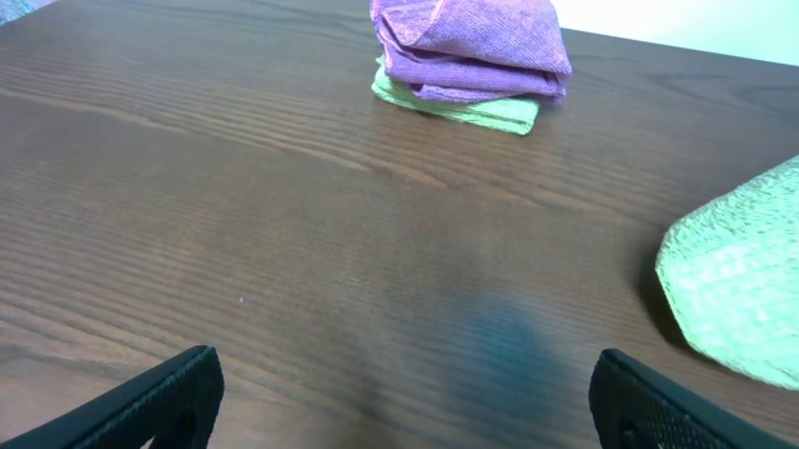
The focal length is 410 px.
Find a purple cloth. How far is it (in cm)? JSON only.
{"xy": [472, 50], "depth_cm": 30.4}
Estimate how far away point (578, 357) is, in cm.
23.0
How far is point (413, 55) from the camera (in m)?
0.313
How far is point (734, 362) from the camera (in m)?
0.208
